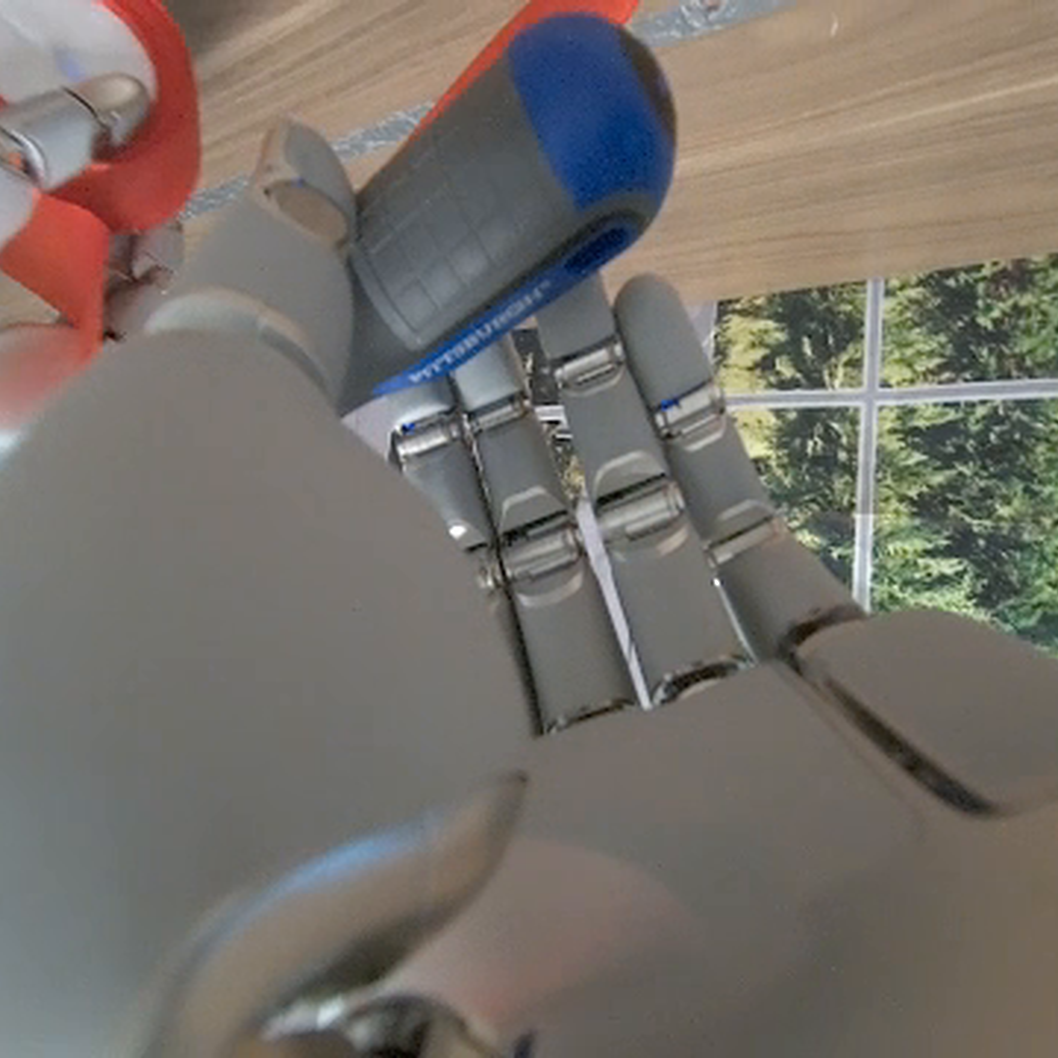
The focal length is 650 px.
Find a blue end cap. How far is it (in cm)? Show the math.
Pixel: (589, 77)
Edges: (538, 138), (664, 83)
Span in the image = √((664 − 538)² + (138 − 83)²) = 137 px
True span ≈ 2.1 cm
Depth = focal length × true span / span in the image = 650 × 2.1 / 137 = 10.0 cm
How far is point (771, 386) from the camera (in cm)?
50.9
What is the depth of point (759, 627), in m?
0.110
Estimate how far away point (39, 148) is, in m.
0.218
